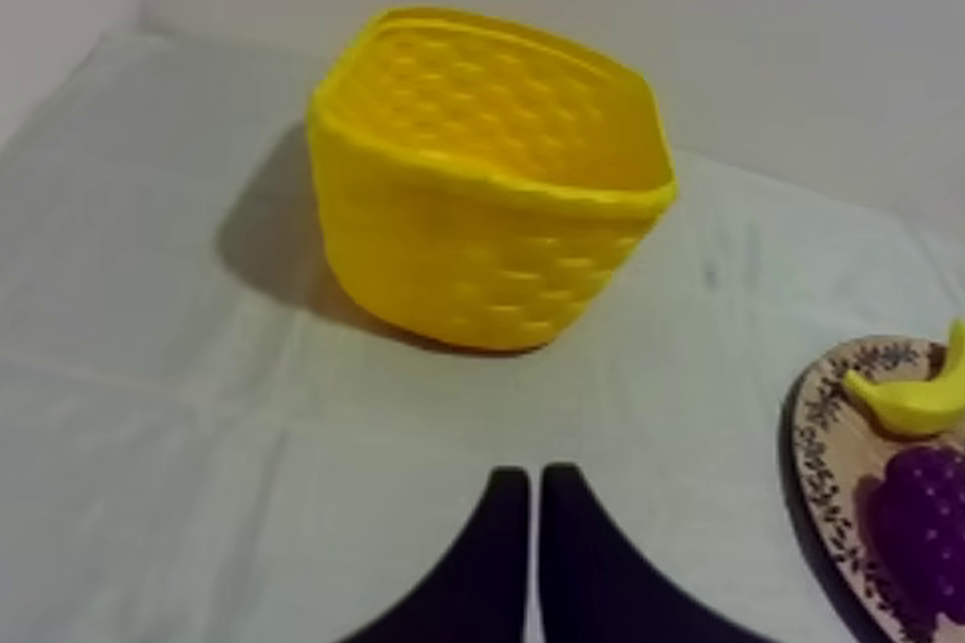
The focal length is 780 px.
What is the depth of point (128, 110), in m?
0.526
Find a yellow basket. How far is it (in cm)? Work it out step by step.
Pixel: (508, 234)
Edge pixels: (311, 131), (645, 233)
Apparent size = sqrt((645 - 311)^2 + (233 - 131)^2) = 349 px
True size ≈ 17.1 cm
Depth = focal length * true size / apparent size = 780 * 17.1 / 349 = 38.2 cm
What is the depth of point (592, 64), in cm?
51.9
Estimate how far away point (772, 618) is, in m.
0.333
